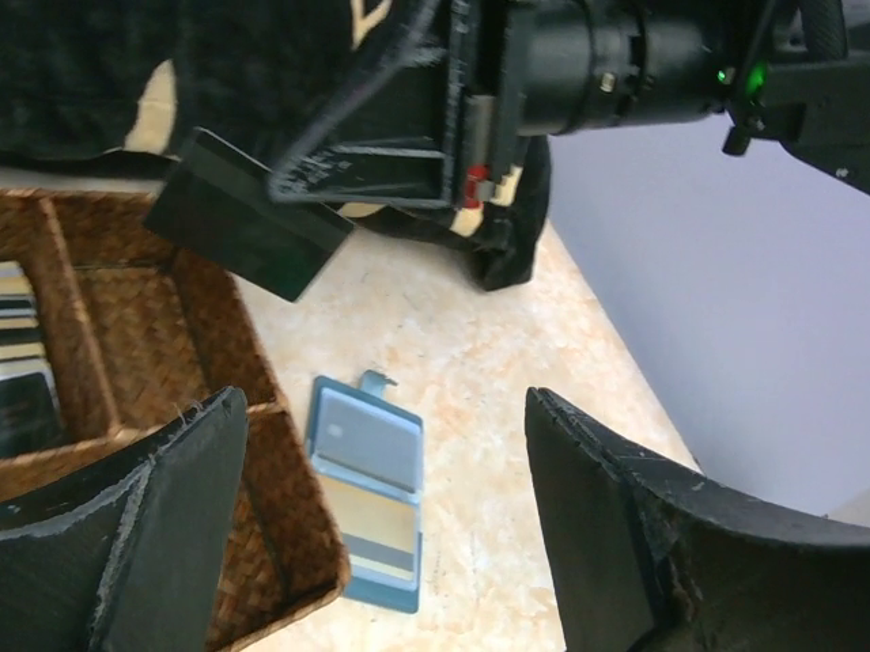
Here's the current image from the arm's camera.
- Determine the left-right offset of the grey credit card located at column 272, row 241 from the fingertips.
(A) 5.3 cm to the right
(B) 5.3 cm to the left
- (B)
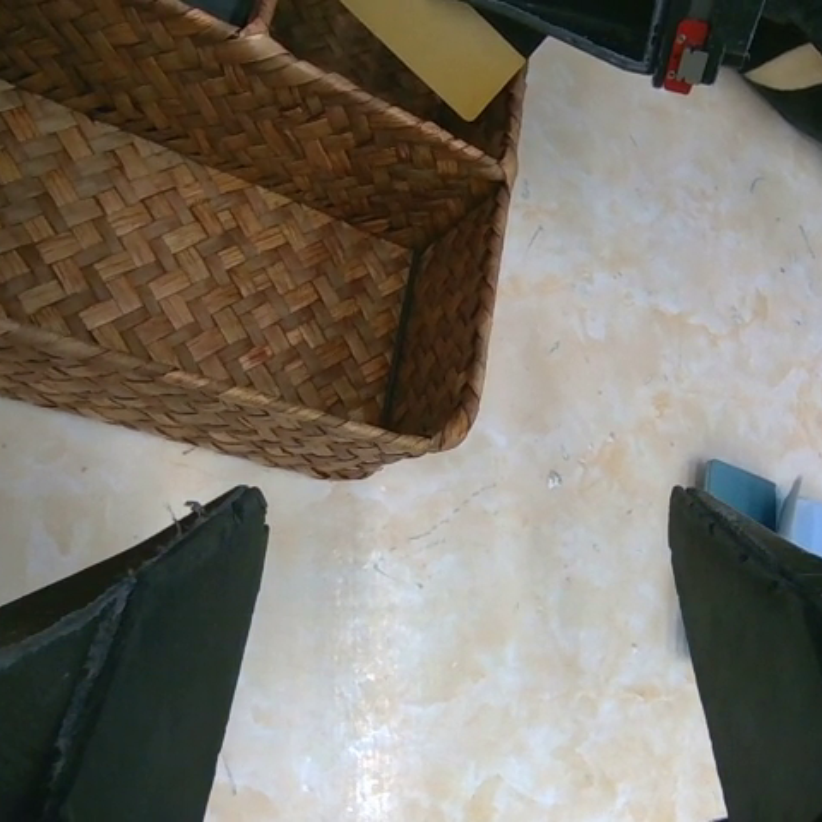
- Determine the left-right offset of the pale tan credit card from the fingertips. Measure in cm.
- 1.0 cm to the left
